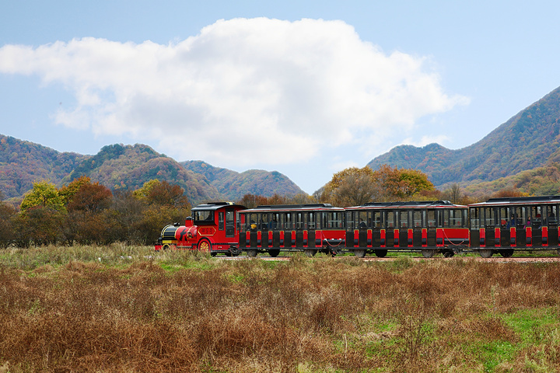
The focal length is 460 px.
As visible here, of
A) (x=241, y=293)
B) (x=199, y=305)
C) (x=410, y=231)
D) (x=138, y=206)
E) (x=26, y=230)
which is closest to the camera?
(x=199, y=305)

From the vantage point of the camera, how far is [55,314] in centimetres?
980

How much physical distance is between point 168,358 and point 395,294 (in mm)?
7376

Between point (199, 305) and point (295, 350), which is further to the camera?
point (199, 305)

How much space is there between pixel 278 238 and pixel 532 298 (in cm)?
1744

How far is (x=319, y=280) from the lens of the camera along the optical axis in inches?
627

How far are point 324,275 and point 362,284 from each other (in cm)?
265

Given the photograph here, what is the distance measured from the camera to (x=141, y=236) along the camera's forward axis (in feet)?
174

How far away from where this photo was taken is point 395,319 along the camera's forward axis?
34.9 ft

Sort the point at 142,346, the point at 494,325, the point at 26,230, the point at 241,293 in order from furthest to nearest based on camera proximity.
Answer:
the point at 26,230 > the point at 241,293 > the point at 494,325 > the point at 142,346

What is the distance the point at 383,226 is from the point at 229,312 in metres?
17.8

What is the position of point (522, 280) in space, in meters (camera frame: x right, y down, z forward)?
(7.93, 3.07, 15.12)

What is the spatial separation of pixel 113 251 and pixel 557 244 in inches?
959

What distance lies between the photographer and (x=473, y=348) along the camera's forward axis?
336 inches

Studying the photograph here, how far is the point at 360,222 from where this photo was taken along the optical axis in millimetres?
26609

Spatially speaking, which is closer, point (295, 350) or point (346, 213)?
point (295, 350)

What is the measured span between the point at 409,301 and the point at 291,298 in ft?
10.4

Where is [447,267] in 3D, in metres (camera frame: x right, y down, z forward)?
(6.49, 3.15, 17.88)

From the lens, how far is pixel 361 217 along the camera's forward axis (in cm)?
2661

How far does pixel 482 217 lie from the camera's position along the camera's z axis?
969 inches

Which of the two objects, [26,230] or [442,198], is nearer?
[26,230]

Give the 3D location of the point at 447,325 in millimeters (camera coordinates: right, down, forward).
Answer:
(3551, 2941, 9781)

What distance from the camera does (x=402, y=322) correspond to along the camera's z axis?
9.78 meters
